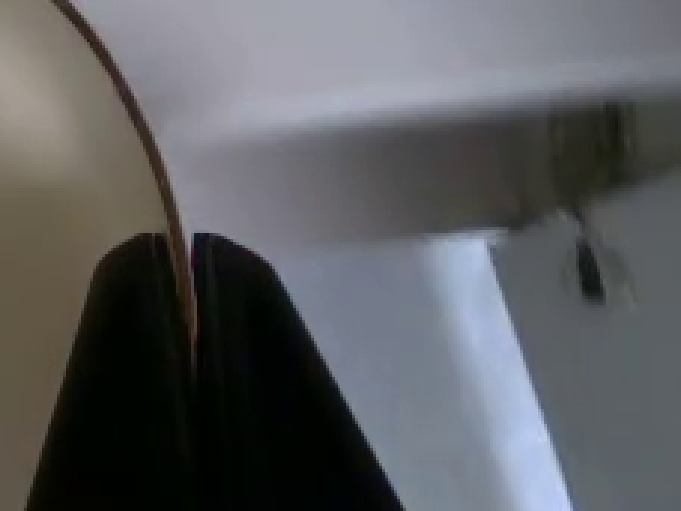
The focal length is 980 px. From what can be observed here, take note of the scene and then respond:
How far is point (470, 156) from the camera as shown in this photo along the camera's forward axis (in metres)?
0.52

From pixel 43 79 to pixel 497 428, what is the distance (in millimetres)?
525

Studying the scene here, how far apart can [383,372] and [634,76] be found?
0.41 meters

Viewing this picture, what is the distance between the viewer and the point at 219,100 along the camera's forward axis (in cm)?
22.5

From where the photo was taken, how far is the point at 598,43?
9.30 inches

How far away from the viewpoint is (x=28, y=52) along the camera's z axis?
0.16m

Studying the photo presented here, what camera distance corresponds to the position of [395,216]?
0.52 meters

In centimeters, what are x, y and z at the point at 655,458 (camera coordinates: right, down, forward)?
(11.9, 8.1, 41.8)

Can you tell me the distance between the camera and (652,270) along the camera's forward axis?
14.96 inches

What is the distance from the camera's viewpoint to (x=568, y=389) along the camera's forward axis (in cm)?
48.1

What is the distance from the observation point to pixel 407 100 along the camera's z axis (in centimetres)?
23.1

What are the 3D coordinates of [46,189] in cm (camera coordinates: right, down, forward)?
(-5.0, -1.1, 16.1)

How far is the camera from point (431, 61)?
0.23 m

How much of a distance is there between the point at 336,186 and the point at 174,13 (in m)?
0.30

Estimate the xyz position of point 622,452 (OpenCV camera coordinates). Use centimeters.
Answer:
(11.5, 8.4, 44.7)
